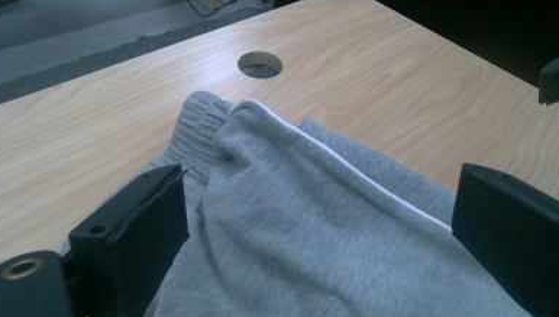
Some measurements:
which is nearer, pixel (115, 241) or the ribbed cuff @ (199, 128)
Pixel (115, 241)
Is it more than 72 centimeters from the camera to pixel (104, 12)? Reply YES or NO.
YES
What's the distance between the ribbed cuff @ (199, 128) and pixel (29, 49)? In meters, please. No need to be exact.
Approx. 1.42 meters
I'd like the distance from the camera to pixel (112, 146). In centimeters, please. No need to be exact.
Approx. 26 centimeters
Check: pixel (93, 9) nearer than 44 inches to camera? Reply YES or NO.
NO
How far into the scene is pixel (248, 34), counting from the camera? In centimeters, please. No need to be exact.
Approx. 38 centimeters
